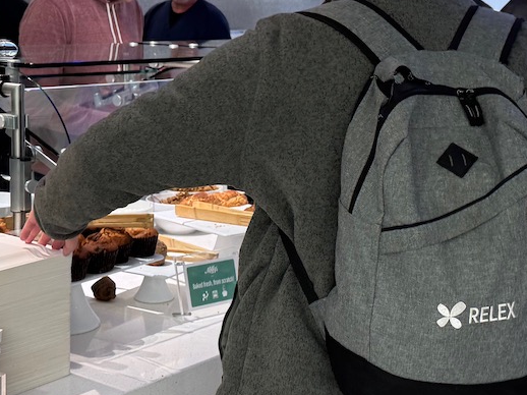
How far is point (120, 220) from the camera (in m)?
2.572
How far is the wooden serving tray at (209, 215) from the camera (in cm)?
284.6
